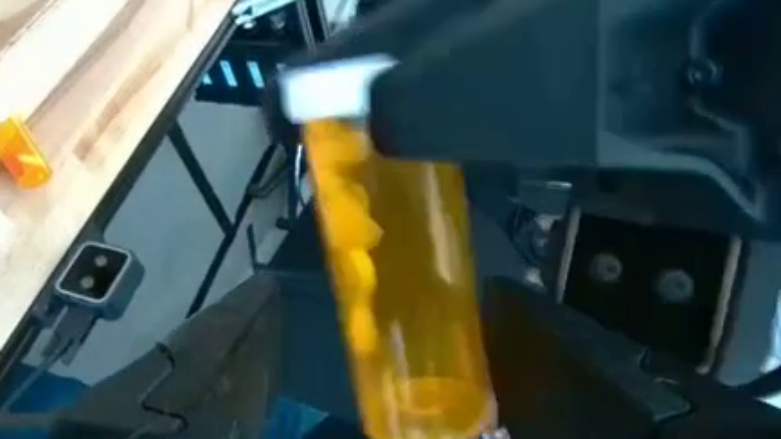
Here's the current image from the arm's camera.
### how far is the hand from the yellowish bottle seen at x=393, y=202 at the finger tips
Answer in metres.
0.021 metres, roughly.

